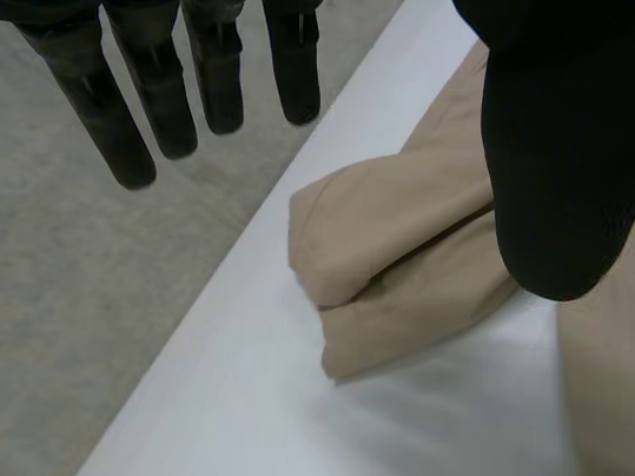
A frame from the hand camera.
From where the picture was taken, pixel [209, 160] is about 706 mm away.
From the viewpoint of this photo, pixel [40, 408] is 583 mm away.
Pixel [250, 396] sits 396 mm from the camera.
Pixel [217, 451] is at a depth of 375 mm.
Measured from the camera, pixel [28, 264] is 580 mm away.
